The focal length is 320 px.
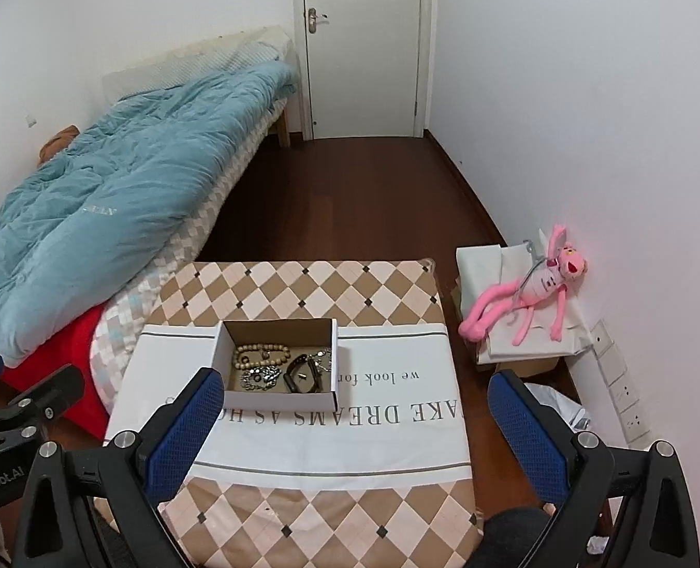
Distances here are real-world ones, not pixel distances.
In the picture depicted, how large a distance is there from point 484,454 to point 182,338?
32.57 inches

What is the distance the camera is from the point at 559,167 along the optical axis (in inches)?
31.63

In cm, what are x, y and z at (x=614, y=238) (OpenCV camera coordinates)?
(68.1, -11.6, 60.6)

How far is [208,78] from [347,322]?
1867 mm

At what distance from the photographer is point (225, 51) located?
5.272ft

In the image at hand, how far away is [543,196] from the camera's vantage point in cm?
93.1

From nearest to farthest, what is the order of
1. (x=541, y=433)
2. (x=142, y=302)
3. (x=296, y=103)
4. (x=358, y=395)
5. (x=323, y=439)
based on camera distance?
1. (x=541, y=433)
2. (x=323, y=439)
3. (x=358, y=395)
4. (x=142, y=302)
5. (x=296, y=103)

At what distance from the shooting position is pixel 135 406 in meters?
0.426

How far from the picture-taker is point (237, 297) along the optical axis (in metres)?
0.595

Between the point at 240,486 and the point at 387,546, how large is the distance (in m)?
0.210

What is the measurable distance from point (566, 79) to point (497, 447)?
3.700 feet

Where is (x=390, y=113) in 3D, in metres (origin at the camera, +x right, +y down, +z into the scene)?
(0.304, -1.292, 2.164)

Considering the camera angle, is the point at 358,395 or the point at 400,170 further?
the point at 400,170

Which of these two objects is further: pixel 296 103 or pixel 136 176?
pixel 296 103

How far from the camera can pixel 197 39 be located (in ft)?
5.125

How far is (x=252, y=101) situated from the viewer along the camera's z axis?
119.7 cm

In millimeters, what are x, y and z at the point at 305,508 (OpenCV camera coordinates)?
(-59, 292, 337)

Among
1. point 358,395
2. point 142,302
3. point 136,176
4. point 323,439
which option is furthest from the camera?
point 136,176

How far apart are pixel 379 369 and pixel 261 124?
133.5cm

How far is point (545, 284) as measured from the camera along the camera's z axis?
31.81 inches

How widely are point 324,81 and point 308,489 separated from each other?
235.0cm

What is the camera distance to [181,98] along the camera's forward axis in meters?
1.455
